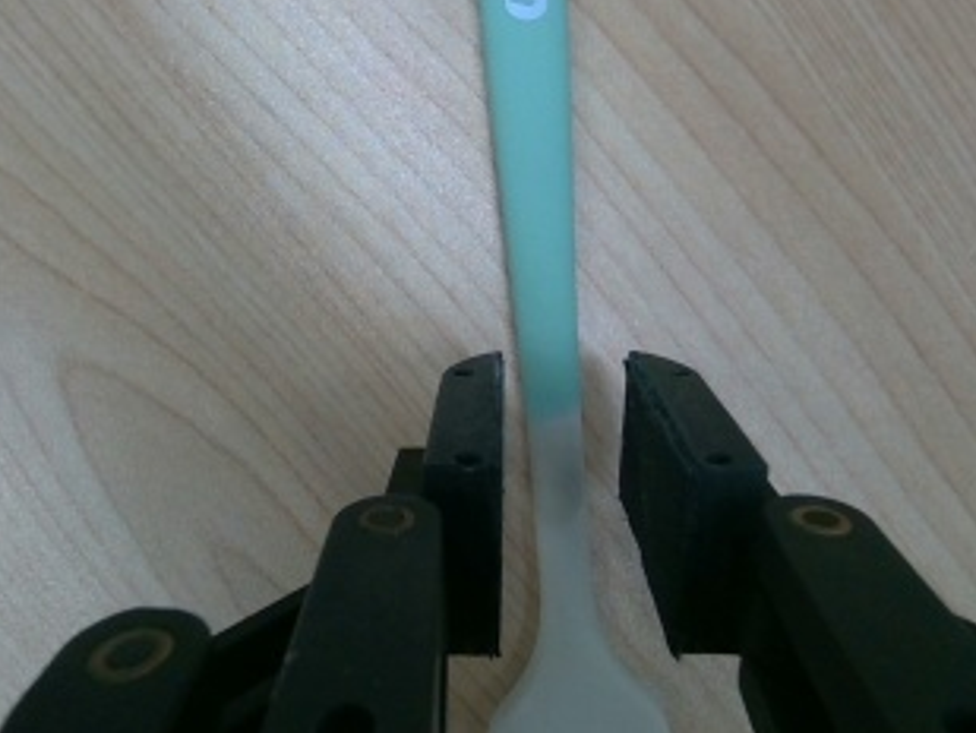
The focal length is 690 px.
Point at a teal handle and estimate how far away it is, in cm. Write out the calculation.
Pixel: (535, 150)
Edges: (501, 203), (573, 201)
Span in pixels = sqrt((573 - 501)**2 + (203 - 201)**2) = 72 px
Actual span ~ 1.2 cm
Depth = focal length * actual span / span in pixels = 690 * 1.2 / 72 = 11.5 cm
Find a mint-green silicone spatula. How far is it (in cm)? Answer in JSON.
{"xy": [576, 706], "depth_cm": 12.0}
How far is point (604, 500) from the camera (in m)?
0.122
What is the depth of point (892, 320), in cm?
12.6
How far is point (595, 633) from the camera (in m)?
0.120
